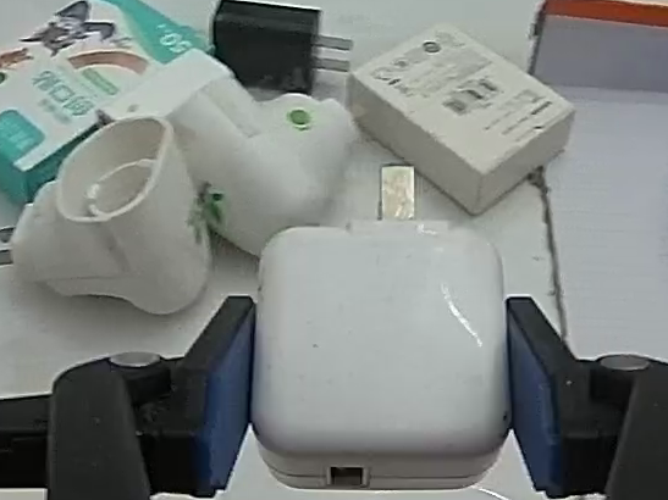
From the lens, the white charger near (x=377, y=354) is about 13cm away.
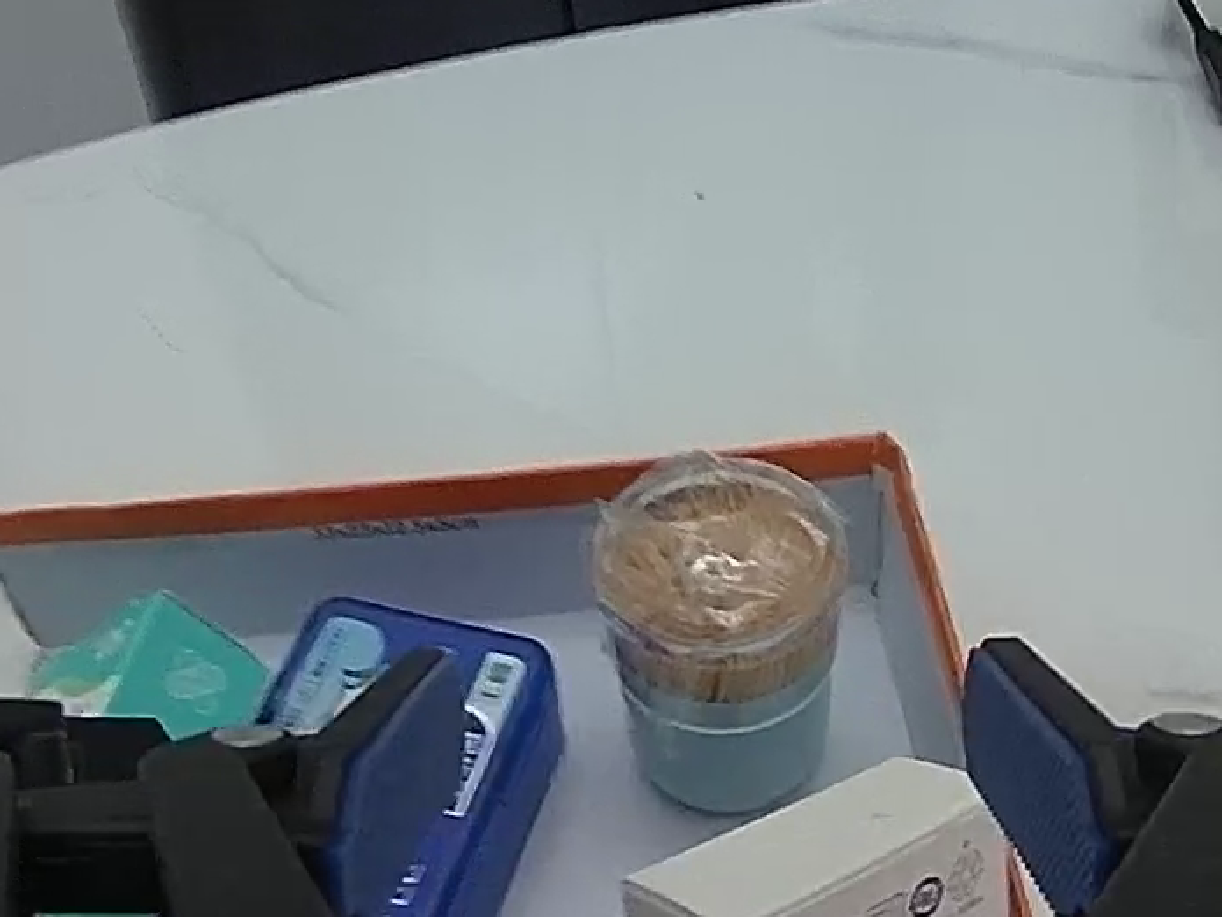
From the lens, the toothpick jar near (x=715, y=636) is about 23cm away.
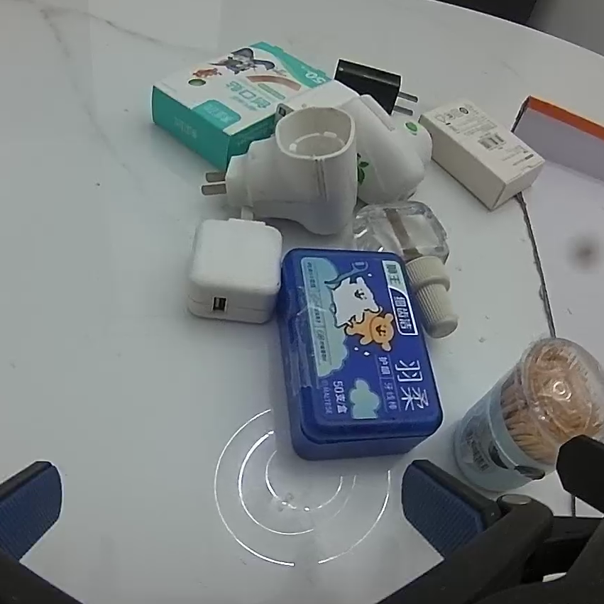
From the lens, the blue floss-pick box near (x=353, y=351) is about 20cm away.
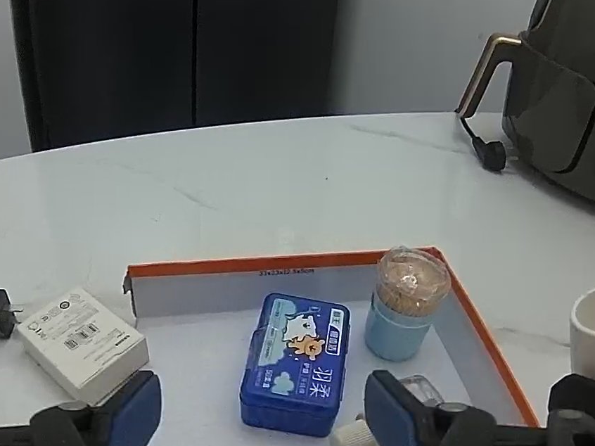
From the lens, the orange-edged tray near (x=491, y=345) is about 30cm away.
